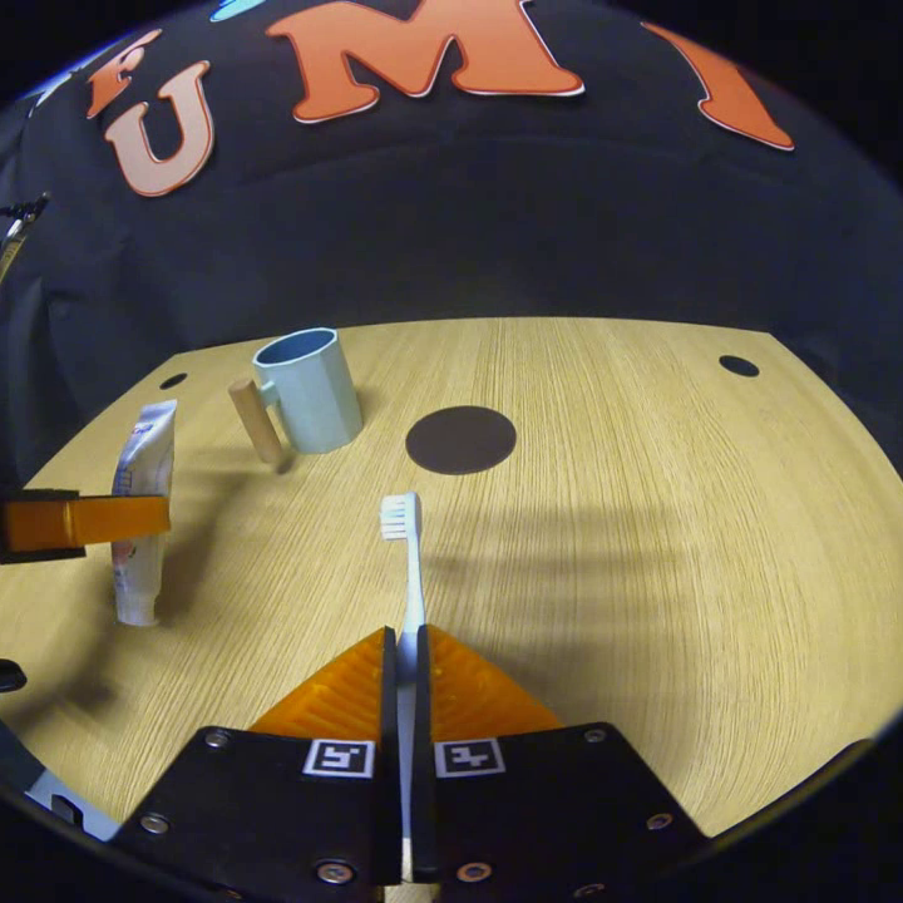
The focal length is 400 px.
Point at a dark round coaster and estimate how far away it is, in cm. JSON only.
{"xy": [460, 440], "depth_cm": 33.0}
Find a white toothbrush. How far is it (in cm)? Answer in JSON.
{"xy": [406, 527], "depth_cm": 17.1}
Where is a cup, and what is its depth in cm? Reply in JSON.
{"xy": [311, 389], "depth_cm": 31.1}
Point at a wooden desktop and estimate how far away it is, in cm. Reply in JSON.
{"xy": [660, 527], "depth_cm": 22.3}
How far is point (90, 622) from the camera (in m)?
0.23
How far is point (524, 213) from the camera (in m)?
0.38
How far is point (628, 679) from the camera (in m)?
0.15
